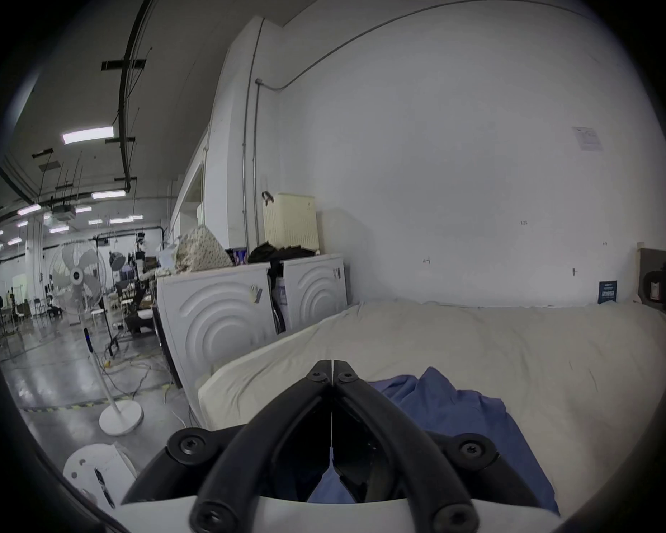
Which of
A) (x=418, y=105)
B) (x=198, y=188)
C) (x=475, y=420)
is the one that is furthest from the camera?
(x=198, y=188)

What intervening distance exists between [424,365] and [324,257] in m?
0.966

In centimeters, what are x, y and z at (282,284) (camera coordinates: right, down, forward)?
(-27.7, 10.0, 110.2)

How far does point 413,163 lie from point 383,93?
70.1 cm

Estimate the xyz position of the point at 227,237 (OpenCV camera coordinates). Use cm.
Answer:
(-96.5, -26.7, 171.1)

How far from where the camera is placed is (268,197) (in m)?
1.453

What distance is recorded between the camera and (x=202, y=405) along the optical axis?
1.476 feet

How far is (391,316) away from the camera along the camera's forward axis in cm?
99.6

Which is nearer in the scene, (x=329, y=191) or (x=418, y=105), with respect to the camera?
(x=418, y=105)

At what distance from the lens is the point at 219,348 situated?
78.2cm

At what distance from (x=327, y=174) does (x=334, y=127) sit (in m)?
0.464

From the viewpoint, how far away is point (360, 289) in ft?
5.244

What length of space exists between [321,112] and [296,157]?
54.7 cm

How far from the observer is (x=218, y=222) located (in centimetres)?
185.1

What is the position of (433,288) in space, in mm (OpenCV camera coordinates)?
(652, 137, 1215)

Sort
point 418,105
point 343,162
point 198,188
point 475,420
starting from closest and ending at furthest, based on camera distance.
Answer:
point 475,420 → point 418,105 → point 343,162 → point 198,188

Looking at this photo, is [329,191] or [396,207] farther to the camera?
[329,191]

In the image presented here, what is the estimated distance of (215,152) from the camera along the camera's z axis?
6.317 ft

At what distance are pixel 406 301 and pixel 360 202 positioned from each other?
2.641 ft

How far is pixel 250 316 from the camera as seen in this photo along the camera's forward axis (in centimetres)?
92.6

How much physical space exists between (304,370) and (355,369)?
157 millimetres

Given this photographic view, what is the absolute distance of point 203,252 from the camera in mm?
785

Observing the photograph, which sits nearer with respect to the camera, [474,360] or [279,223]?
[474,360]
